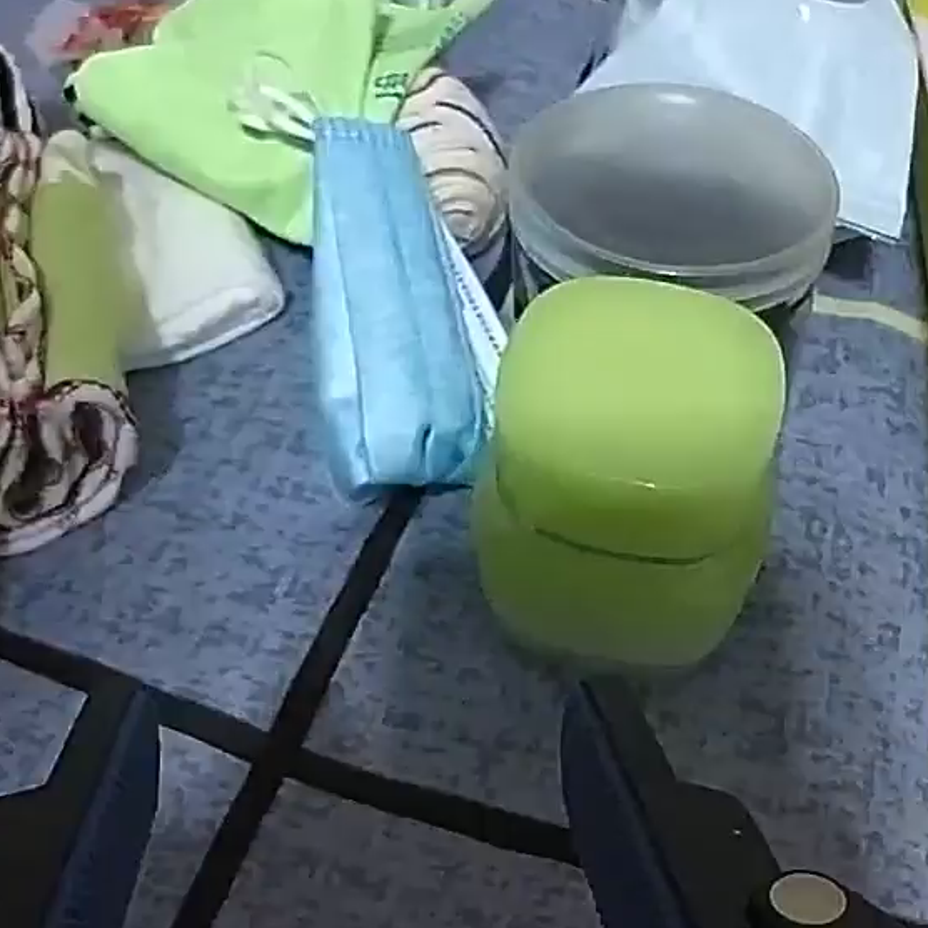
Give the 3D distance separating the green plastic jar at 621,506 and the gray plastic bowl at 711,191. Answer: about 0.081 m
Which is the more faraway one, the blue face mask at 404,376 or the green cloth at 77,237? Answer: the green cloth
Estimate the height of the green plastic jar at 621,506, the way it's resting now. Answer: about 0.058 m
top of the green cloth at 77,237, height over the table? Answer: about 0.040 m
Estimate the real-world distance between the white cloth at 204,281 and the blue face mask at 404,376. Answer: about 0.079 m
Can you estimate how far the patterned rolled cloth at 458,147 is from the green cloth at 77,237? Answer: about 0.096 m
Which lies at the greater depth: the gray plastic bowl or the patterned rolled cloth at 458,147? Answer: the patterned rolled cloth
